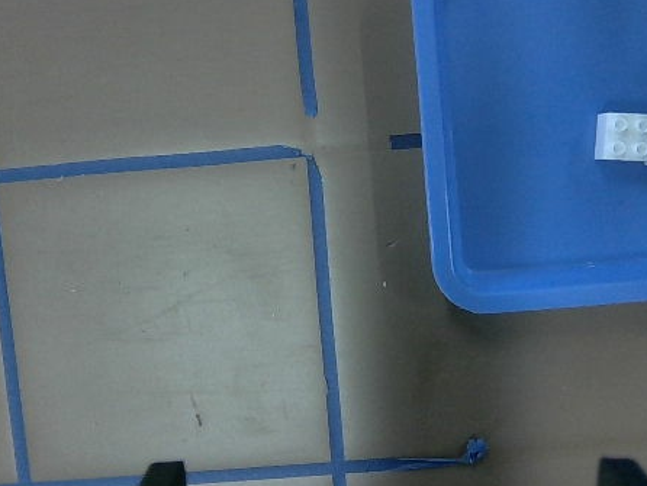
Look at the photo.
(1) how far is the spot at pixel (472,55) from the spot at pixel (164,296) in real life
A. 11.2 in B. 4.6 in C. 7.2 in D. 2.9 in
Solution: A
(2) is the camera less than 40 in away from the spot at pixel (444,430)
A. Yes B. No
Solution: A
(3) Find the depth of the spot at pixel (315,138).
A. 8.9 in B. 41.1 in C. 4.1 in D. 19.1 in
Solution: D
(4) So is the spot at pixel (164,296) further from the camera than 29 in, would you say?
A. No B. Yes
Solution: A
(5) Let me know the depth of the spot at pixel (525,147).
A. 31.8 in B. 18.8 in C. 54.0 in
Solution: B
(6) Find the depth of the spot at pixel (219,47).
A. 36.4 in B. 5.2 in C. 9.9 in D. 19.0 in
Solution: D
